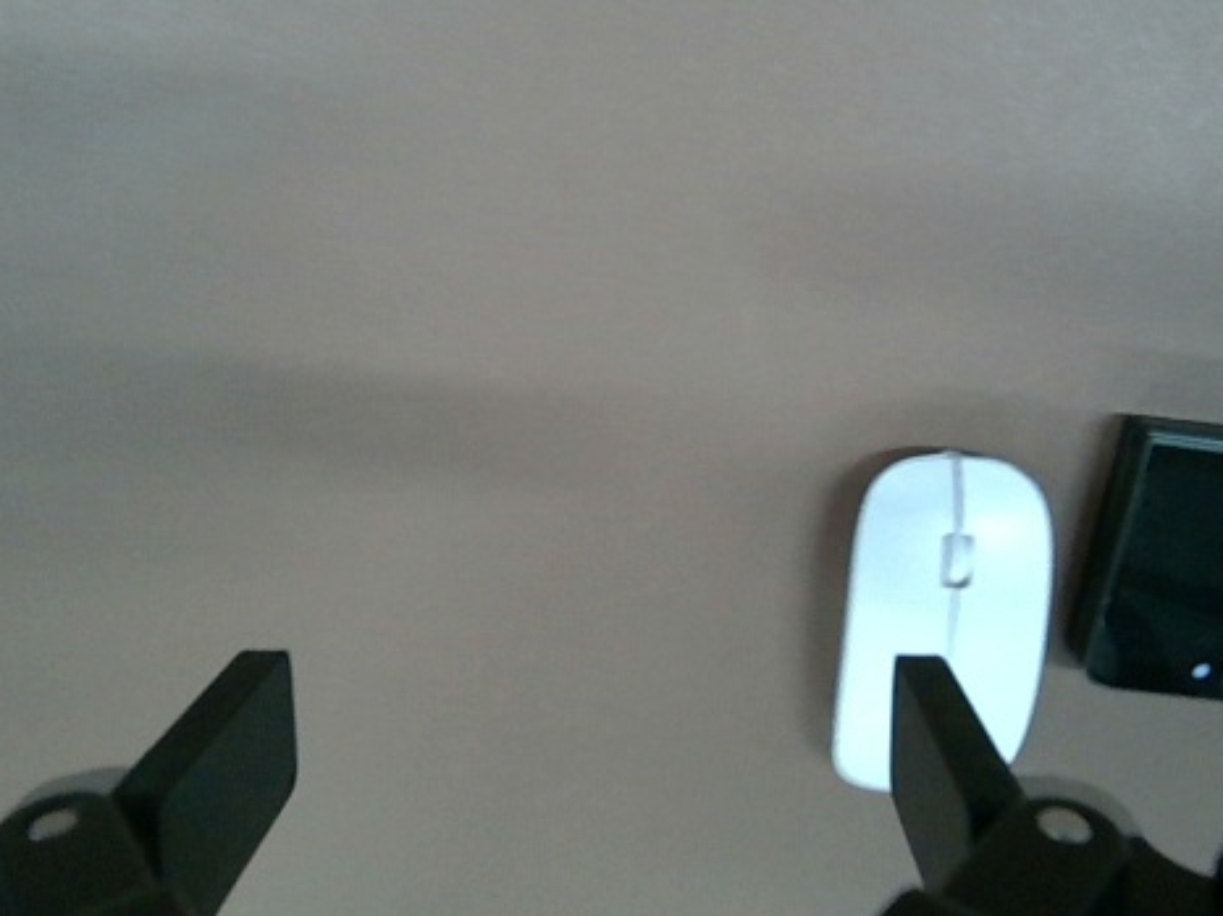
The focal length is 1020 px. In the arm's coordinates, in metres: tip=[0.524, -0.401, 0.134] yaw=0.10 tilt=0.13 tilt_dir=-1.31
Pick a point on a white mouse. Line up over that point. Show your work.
White mouse: pixel (953, 526)
Where the gripper would land: (612, 439)
Gap right in the picture: about 0.095 m
Gap up in the picture: about -0.022 m
Picture right, in the arm's axes = (cos(yaw), sin(yaw)) = (cos(0.10), sin(0.10)) = (0.995, 0.100)
Picture up, in the arm's axes = (-sin(yaw), cos(yaw)) = (-0.100, 0.995)
Move = gap right * picture right + gap up * picture up = 0.095 * (0.995, 0.100) + (-0.022) * (-0.100, 0.995) = (0.097, -0.012) m
Target = tip + move = (0.524, -0.401) + (0.097, -0.012) = (0.621, -0.413) m
Distance to move = sqrt(0.097^2 + (-0.012)^2) = 0.098 m
Lined up already (within 0.02 m)? 0.098 >= 0.02, so no
